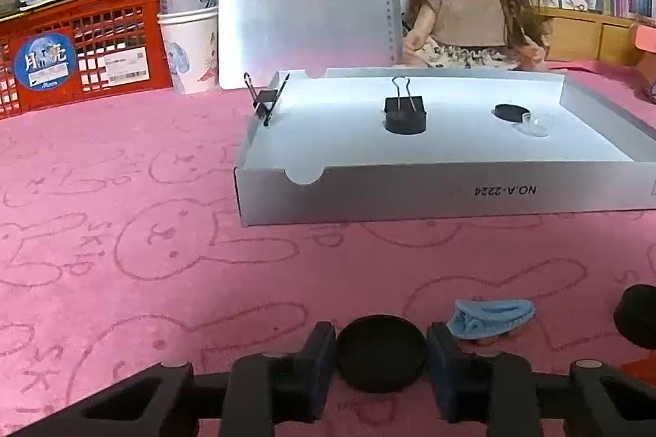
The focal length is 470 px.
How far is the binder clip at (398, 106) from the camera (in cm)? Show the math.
Physical size ≈ 3.5 cm
Edges: (384, 106), (424, 106)
Apparent size = 424 − 384 = 40 px
Depth = focal length × physical size / apparent size = 470 × 3.5 / 40 = 41.1 cm
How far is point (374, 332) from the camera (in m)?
0.168
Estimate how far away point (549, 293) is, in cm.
20.7
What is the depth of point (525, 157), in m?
0.336
